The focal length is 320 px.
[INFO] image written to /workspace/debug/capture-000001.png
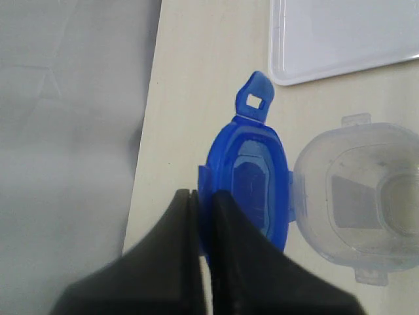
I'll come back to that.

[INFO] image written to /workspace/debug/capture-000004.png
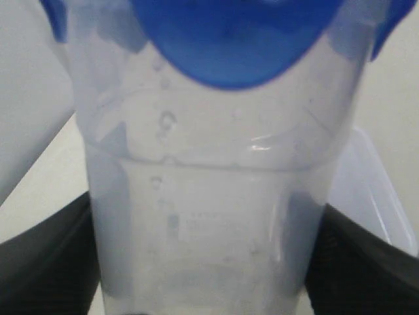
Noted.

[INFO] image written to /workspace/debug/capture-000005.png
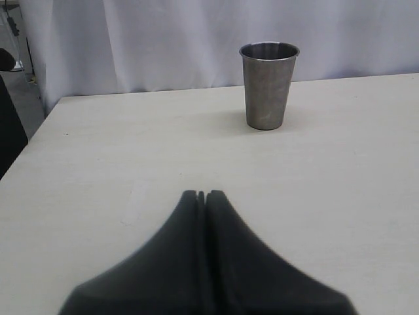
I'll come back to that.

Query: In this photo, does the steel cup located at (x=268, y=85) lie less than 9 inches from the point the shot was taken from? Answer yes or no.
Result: No.
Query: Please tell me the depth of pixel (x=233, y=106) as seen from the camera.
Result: Approximately 23.6 inches.
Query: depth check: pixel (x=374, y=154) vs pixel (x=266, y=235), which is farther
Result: Pixel (x=374, y=154).
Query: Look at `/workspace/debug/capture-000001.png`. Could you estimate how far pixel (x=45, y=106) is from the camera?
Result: Approximately 19.5 inches.
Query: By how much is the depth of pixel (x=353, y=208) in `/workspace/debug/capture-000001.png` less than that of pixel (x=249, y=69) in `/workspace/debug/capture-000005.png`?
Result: 5.8 inches.
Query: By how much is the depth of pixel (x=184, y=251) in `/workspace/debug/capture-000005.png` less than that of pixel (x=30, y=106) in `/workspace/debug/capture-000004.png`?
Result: 19.7 inches.
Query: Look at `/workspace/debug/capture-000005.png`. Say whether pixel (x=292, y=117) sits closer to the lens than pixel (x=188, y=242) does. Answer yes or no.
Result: No.
